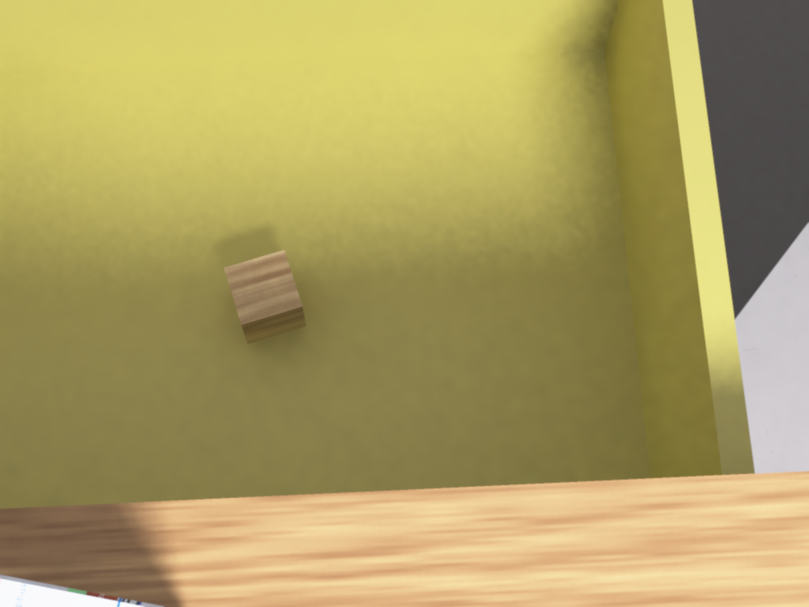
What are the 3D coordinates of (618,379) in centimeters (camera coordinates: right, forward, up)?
(6.7, 43.1, -2.4)

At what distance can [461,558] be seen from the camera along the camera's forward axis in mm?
292

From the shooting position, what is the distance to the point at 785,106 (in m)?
0.930

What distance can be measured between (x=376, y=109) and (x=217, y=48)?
56mm

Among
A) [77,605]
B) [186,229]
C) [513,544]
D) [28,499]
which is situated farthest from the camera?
[186,229]

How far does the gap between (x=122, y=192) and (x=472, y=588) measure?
215 mm

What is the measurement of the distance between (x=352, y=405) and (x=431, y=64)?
121mm

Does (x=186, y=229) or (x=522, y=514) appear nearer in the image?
(x=522, y=514)

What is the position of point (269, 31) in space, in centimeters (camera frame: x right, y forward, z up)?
(-4.3, 44.5, 8.8)

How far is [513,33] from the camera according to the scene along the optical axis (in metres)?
0.454

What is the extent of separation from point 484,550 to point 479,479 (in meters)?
0.128

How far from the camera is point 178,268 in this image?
0.441 metres

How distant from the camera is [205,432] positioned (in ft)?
1.391

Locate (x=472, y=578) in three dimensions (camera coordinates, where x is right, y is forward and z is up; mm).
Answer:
(14, 291, -58)

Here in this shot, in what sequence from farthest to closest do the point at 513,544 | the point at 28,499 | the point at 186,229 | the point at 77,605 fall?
the point at 186,229
the point at 28,499
the point at 513,544
the point at 77,605

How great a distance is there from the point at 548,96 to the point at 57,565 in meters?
0.245

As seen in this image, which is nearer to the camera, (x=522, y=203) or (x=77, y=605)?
(x=77, y=605)

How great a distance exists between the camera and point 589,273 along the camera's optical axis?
442 millimetres

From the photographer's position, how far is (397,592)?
0.950 ft

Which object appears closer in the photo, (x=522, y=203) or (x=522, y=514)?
(x=522, y=514)

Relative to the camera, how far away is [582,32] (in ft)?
1.494

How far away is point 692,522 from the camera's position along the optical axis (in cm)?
29.5

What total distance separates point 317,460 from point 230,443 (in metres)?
0.027
